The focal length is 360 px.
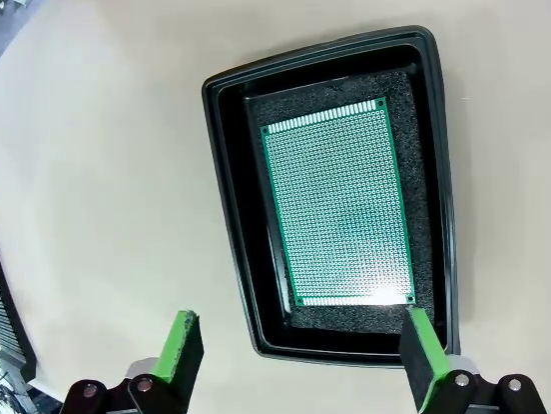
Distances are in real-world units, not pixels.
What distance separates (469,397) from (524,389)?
0.060 ft

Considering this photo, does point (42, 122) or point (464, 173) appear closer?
point (464, 173)

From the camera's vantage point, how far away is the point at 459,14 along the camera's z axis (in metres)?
0.16

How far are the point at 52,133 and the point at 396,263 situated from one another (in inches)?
14.83

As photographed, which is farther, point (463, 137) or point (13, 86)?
point (13, 86)

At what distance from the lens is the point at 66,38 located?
12.33 inches

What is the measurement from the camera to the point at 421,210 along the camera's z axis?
18.8cm

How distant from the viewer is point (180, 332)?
12.0cm

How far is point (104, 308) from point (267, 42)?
0.33m

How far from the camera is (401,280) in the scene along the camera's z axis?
201 mm

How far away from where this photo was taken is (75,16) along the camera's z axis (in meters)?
0.30

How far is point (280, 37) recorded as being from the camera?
21.4cm

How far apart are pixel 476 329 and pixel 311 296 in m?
0.11

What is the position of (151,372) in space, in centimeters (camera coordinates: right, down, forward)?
(-3.9, 5.0, 9.8)

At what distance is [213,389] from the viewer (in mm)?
316

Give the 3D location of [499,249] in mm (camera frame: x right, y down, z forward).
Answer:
(131, 24, 182)

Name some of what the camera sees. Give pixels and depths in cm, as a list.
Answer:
- shallow black tray (228, 188): 22.0 cm
- PCB (339, 208): 21.0 cm

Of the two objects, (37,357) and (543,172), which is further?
(37,357)
